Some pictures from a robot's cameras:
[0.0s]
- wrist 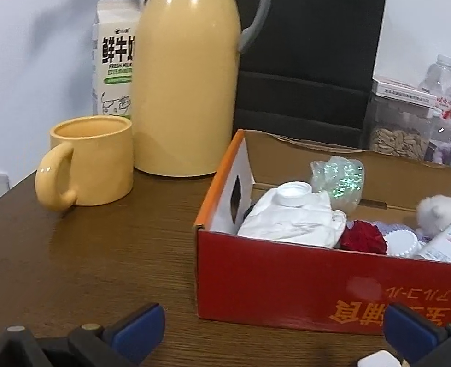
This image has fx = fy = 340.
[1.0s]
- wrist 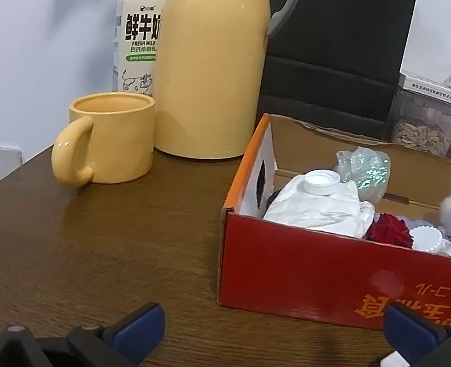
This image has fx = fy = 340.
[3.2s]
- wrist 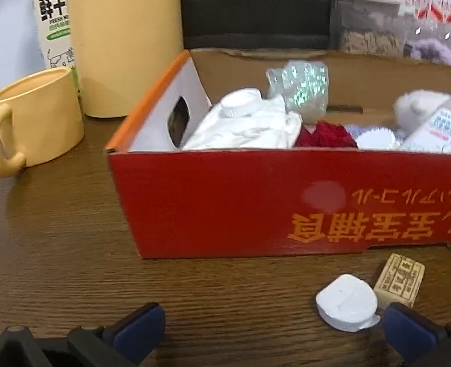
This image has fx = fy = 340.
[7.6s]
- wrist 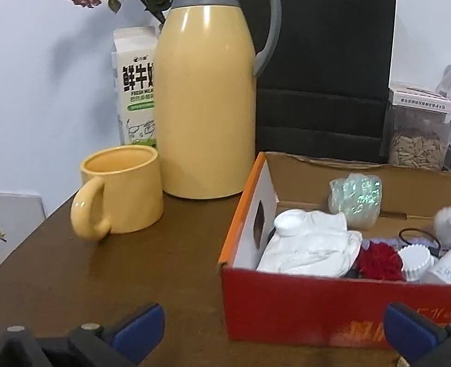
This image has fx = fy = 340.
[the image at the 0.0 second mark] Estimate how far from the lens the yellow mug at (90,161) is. Estimated at 340 millimetres.
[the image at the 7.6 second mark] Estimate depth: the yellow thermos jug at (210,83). Estimated at 410 millimetres.
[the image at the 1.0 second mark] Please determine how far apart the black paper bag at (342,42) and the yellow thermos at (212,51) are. I get 229 millimetres.
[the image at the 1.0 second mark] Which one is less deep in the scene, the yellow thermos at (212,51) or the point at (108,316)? It looks like the point at (108,316) is nearer.
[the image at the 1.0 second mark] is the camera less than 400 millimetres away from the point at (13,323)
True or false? true
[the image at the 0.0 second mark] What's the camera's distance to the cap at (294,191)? The camera is 291 millimetres from the cap at (294,191).
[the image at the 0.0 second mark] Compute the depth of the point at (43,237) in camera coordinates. I'd say 300 millimetres.
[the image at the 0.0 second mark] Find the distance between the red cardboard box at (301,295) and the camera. Roughly 199 millimetres from the viewpoint.
